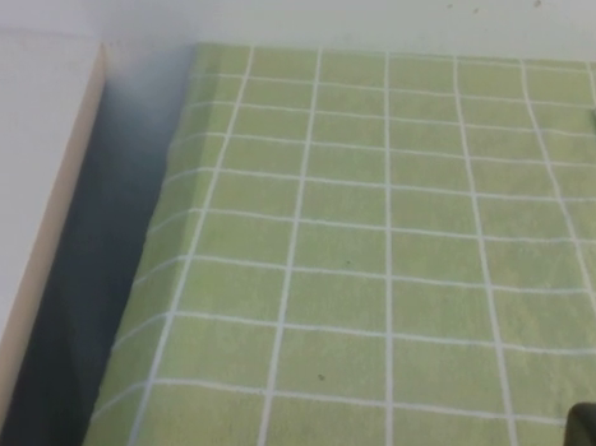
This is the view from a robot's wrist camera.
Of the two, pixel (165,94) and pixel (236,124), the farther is pixel (165,94).
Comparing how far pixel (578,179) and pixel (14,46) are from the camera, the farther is pixel (14,46).
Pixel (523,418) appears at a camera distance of 31 cm.
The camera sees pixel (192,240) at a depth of 39 cm.
